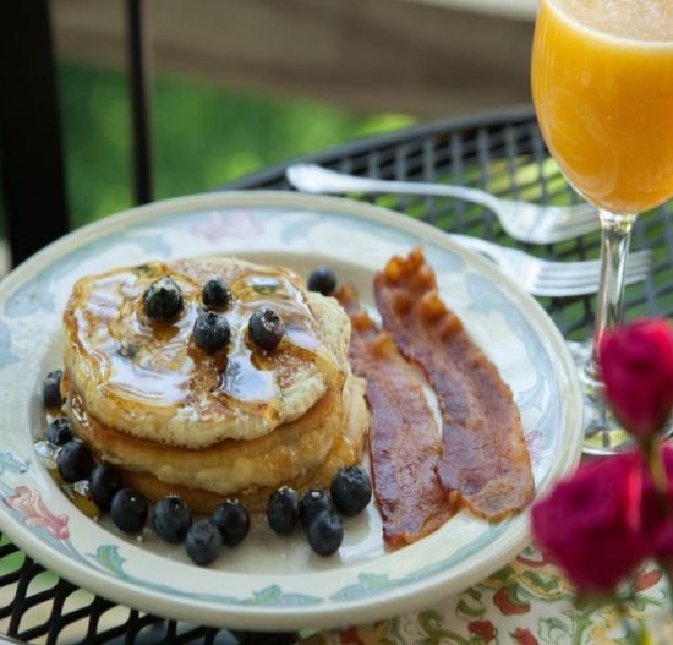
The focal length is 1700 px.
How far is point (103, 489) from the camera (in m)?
0.703
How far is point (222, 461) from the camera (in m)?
0.704
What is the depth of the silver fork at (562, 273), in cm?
87.2
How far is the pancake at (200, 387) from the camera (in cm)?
71.8
